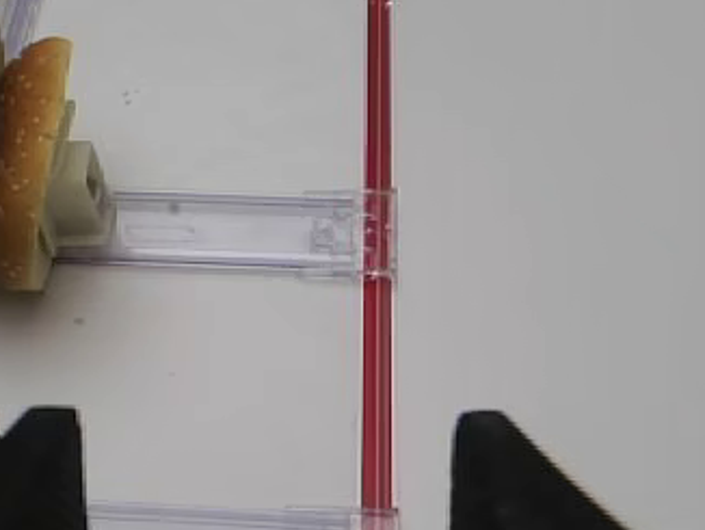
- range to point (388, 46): 46.1 cm
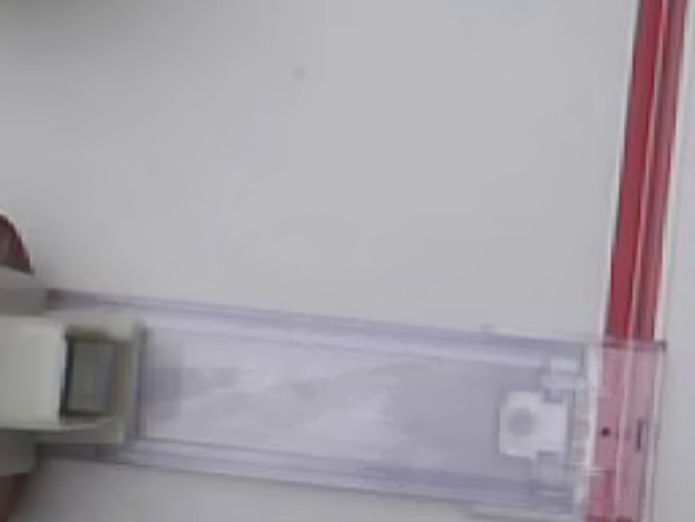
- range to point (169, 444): 27.0 cm
